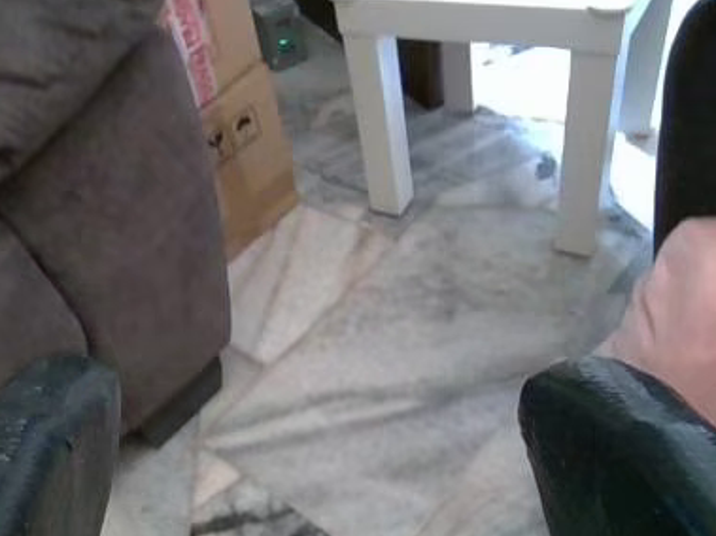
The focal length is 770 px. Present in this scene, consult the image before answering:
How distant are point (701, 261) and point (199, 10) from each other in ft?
2.203

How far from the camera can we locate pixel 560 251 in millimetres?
1076

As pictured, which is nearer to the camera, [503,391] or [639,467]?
[639,467]

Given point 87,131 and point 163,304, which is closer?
point 87,131

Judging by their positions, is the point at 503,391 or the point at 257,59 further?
the point at 257,59

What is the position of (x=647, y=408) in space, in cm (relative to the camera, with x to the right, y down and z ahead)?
(3.0, 1.5, 8.3)

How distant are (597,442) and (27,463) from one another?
58mm

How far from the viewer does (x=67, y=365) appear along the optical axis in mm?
90

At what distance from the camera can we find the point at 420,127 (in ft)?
4.371

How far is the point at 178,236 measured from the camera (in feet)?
2.604

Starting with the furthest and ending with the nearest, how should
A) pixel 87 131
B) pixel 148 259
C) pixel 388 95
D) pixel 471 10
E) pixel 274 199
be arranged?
pixel 274 199, pixel 388 95, pixel 471 10, pixel 148 259, pixel 87 131

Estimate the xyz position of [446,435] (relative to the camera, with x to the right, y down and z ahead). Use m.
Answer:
(0.102, 0.195, 0.892)

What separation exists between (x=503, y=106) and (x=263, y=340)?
23.72 inches

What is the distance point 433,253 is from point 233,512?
1.531 feet

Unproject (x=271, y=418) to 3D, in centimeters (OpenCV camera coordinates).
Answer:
(-10.9, 18.9, 94.0)

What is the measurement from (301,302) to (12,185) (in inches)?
20.24

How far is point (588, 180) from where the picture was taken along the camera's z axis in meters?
0.979

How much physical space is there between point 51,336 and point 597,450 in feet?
2.228

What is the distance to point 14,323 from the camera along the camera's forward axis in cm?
64.0

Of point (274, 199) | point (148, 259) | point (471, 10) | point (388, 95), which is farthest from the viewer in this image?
point (274, 199)

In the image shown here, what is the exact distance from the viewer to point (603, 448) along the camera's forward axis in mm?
82

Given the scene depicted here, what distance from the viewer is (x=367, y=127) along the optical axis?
1.085 meters

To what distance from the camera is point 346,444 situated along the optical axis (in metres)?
0.900
